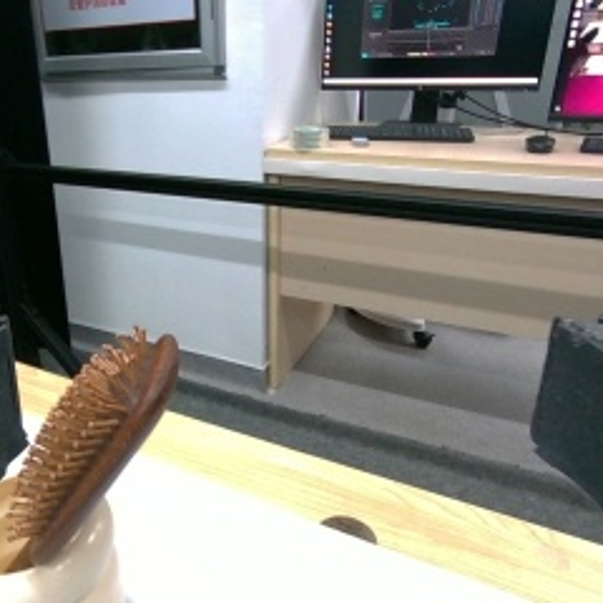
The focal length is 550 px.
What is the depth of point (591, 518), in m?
1.229
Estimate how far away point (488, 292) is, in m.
1.324
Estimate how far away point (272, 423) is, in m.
1.575
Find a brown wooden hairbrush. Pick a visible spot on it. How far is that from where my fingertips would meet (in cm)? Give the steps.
Where the fingertips would meet: at (267, 332), depth ≈ 11.2 cm
Brown wooden hairbrush: at (101, 420), depth ≈ 24.5 cm
Ahead = object depth − fingertip depth = 24.5 − 11.2 = 13.3 cm
Right of the fingertips ≈ -6.4 cm
Down from the fingertips ≈ 4.7 cm
Straight-line distance = √(ahead² + right² + down²) = √(13.3² + (-6.4)² + 4.7²) = 15.5 cm
